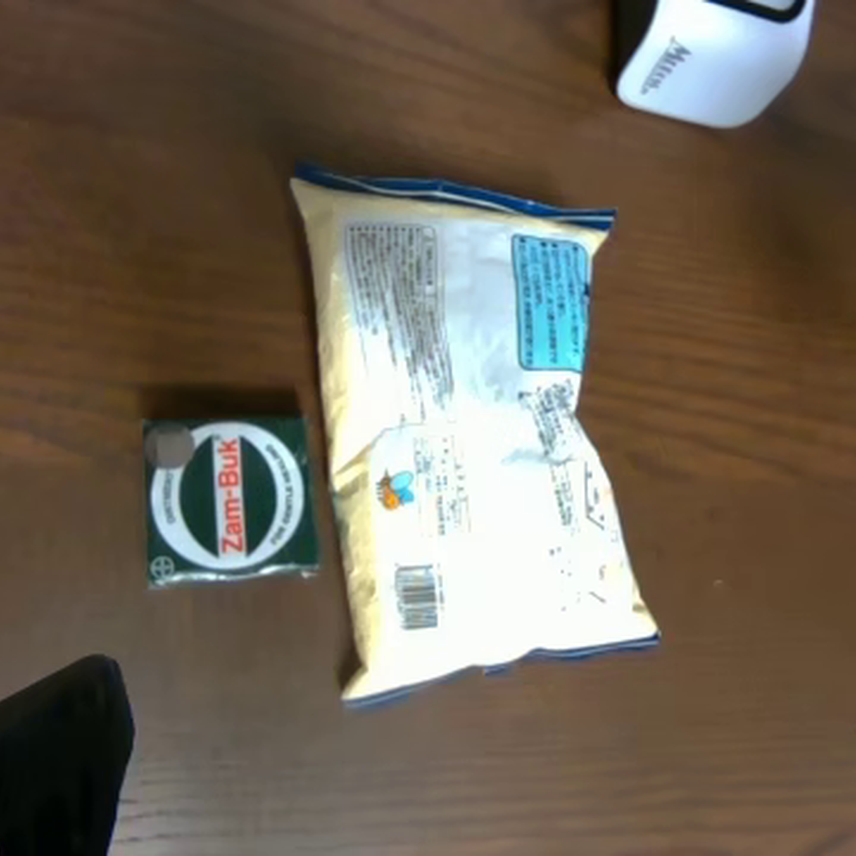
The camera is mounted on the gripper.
Is the snack bag at (493, 583) left or right of the gripper, and by how much? Give it in millimeters. Tell me briefly.
=> Approximately 1mm to the right.
Tell me the along-axis distance from the gripper's tips to the small green square Zam-Buk tin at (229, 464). Give it in millimeters. Tell me briefly.
=> 188mm ahead.
Along the approach vector, what's the offset from the TCP to the snack bag at (493, 583)? Give it in millimeters. Answer in a sentence.
=> The snack bag at (493, 583) is 177mm ahead.
